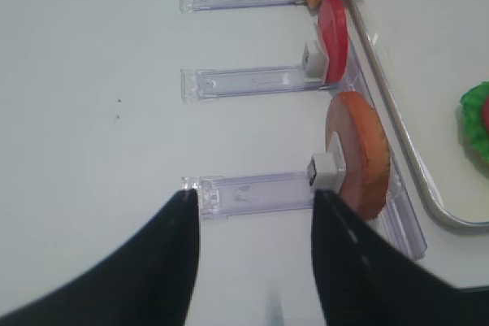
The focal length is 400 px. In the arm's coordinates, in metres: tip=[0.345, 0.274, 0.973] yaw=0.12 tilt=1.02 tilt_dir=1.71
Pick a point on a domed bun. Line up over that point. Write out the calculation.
Domed bun: pixel (361, 150)
Going straight down, the gripper lands at: (261, 324)
Gap right in the image ≈ 0.068 m
Gap up in the image ≈ 0.085 m
Image right, in the arm's axes = (cos(yaw), sin(yaw)) = (cos(0.12), sin(0.12)) = (0.993, 0.120)
Image up, in the arm's axes = (-sin(yaw), cos(yaw)) = (-0.120, 0.993)
Move = gap right * image right + gap up * image up = 0.068 * (0.993, 0.120) + 0.085 * (-0.120, 0.993) = (0.057, 0.093) m
Target = tip + move = (0.345, 0.274) + (0.057, 0.093) = (0.402, 0.367) m
Distance to move = sqrt(0.057^2 + 0.093^2) = 0.109 m
Lined up to begin with (within 0.02 m)? 0.109 >= 0.02, so no
